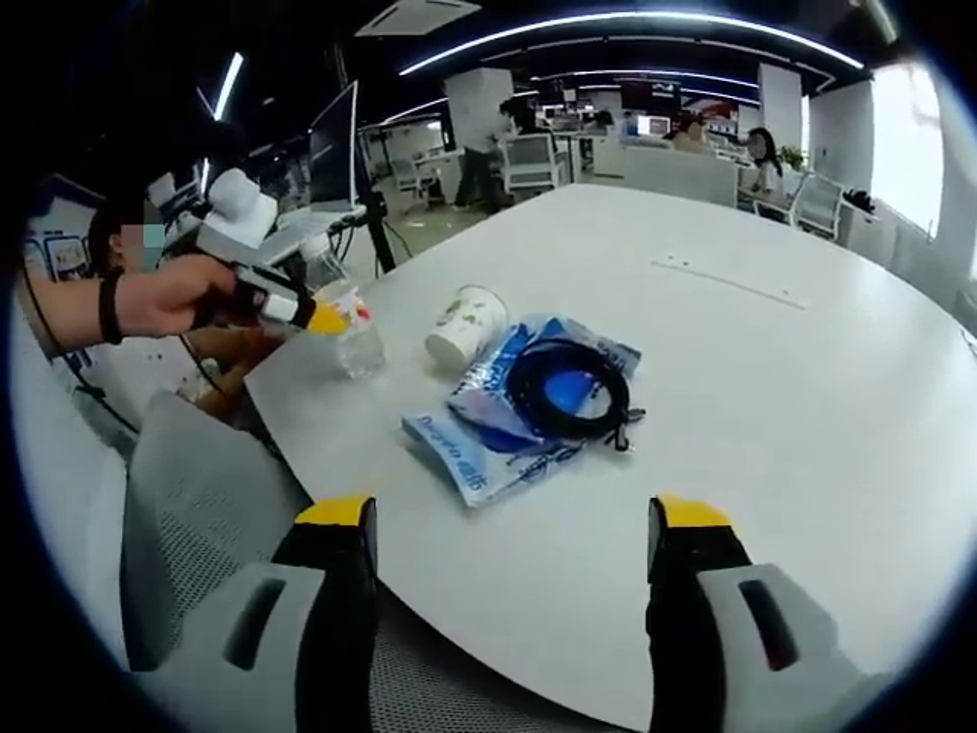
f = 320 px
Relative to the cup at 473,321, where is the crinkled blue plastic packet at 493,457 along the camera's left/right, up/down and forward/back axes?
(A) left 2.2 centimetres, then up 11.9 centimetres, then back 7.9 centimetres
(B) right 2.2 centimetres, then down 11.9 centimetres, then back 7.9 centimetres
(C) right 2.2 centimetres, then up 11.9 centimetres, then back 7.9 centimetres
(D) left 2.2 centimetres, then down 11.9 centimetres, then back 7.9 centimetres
(B)
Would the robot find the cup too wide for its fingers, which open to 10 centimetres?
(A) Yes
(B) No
(B)
